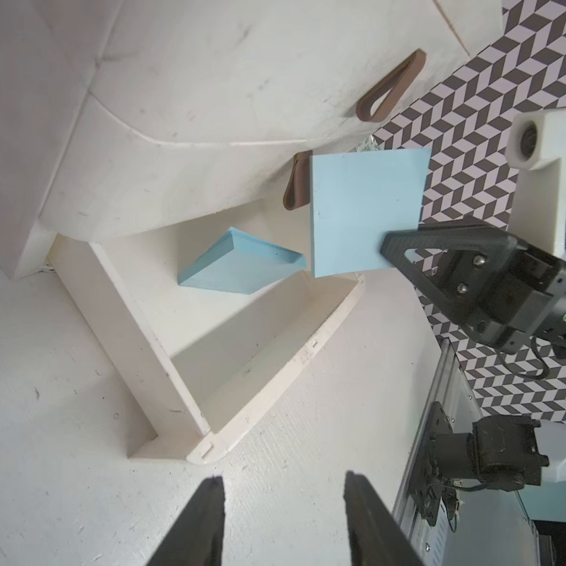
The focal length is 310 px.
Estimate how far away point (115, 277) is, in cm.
16.5
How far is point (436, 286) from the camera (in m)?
0.24
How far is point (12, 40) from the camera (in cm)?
10.4
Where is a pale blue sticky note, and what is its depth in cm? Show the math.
Location: (365, 185)
Edges: (312, 214), (420, 211)
Size in the image = √((420 − 312)² + (214 − 211)²) = 108 px
True size ≈ 7.8 cm
Depth = focal length × true size / size in the image = 310 × 7.8 / 108 = 22.4 cm
